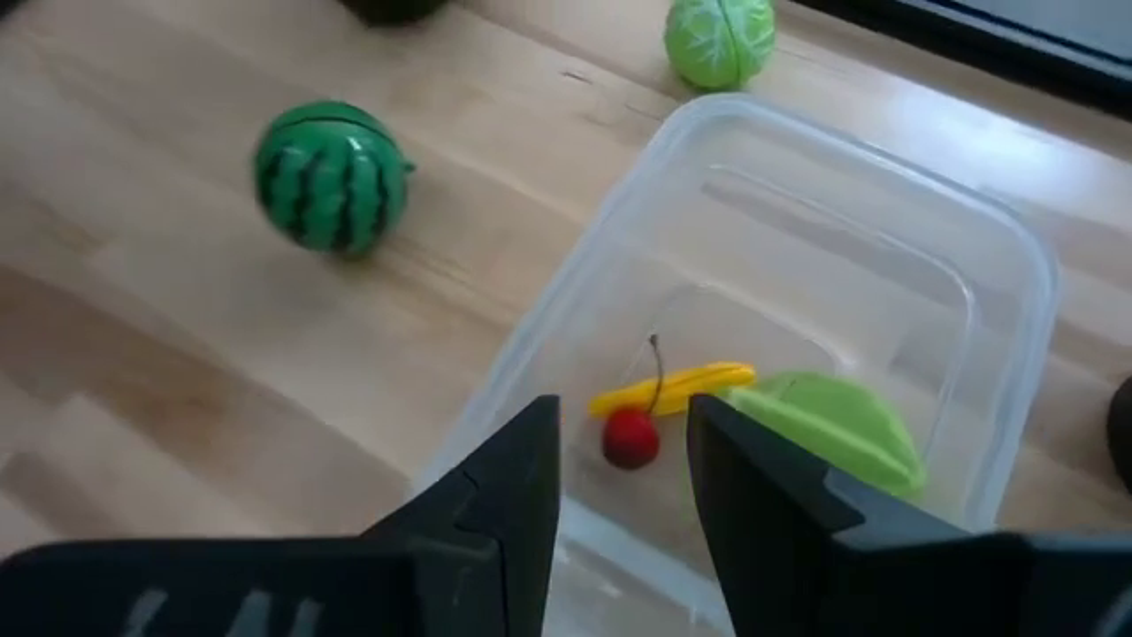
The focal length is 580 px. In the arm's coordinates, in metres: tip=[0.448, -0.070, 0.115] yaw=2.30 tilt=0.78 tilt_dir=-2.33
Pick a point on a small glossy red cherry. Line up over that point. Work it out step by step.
Small glossy red cherry: at (630, 436)
Where the gripper would land: (626, 498)
Offset right in the picture ~ 0.002 m
Offset up in the picture ~ 0.021 m
Picture right, in the arm's axes = (cos(yaw), sin(yaw)) = (cos(2.30), sin(2.30)) = (-0.666, 0.746)
Picture up, in the arm's axes = (-sin(yaw), cos(yaw)) = (-0.746, -0.666)
Move = offset right * picture right + offset up * picture up = 0.002 * (-0.666, 0.746) + 0.021 * (-0.746, -0.666) = (-0.017, -0.012) m
New position = tip + move = (0.448, -0.070) + (-0.017, -0.012) = (0.431, -0.082) m
Distance to move = sqrt((-0.017)**2 + (-0.012)**2) = 0.021 m
Lined up before moving (within 0.02 m)? 0.021 >= 0.02, so no
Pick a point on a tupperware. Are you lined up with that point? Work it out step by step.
Tupperware: at (777, 337)
Where the gripper would land: (626, 498)
Offset right in the picture ~ 0.065 m
Offset up in the picture ~ 0.065 m
Picture right, in the arm's axes = (cos(yaw), sin(yaw)) = (cos(2.30), sin(2.30)) = (-0.666, 0.746)
Picture up, in the arm's axes = (-sin(yaw), cos(yaw)) = (-0.746, -0.666)
Move = offset right * picture right + offset up * picture up = 0.065 * (-0.666, 0.746) + 0.065 * (-0.746, -0.666) = (-0.092, 0.005) m
New position = tip + move = (0.448, -0.070) + (-0.092, 0.005) = (0.356, -0.065) m
Distance to move = sqrt((-0.092)**2 + 0.005**2) = 0.092 m
Lined up (within 0.02 m)? 0.092 >= 0.02, so no
